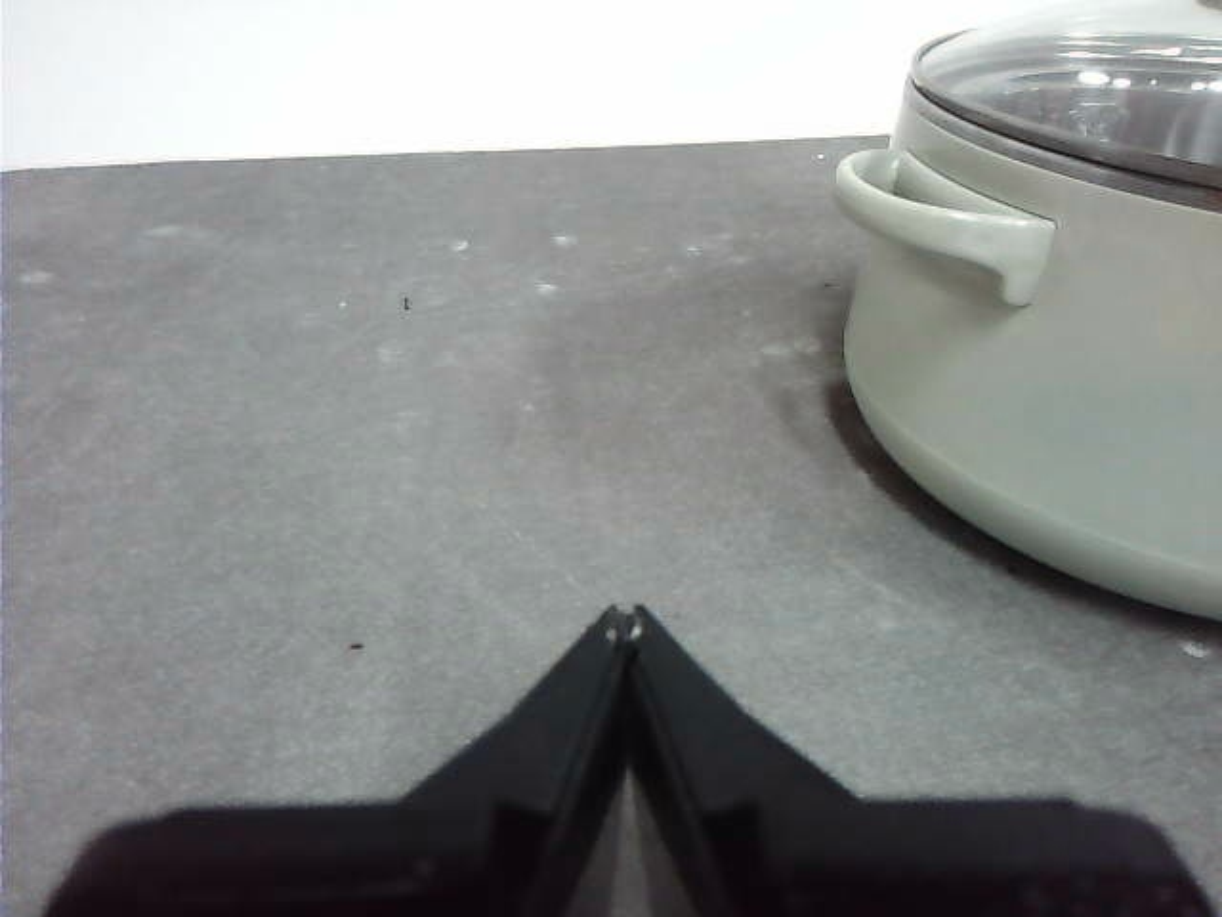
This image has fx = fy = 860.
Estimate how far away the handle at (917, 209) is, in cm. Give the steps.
Actual span: about 6.5 cm
Edges: (836, 170), (1043, 269)
Apparent span = sqrt((1043 - 836)^2 + (269 - 170)^2) = 229 px
Distance = focal length * actual span / apparent span = 860 * 6.5 / 229 = 24.4 cm
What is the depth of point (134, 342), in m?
0.434
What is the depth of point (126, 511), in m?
0.326
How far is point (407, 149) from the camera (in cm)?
70.2
